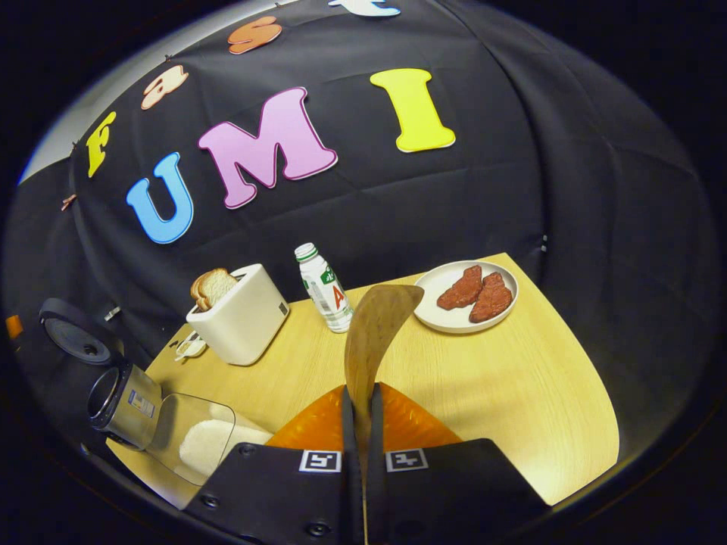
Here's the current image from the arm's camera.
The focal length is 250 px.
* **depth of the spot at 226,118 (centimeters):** 49.0
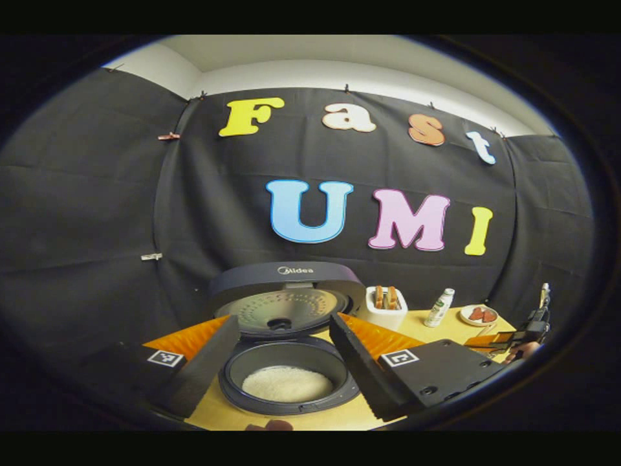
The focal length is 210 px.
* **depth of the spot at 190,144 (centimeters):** 75.6
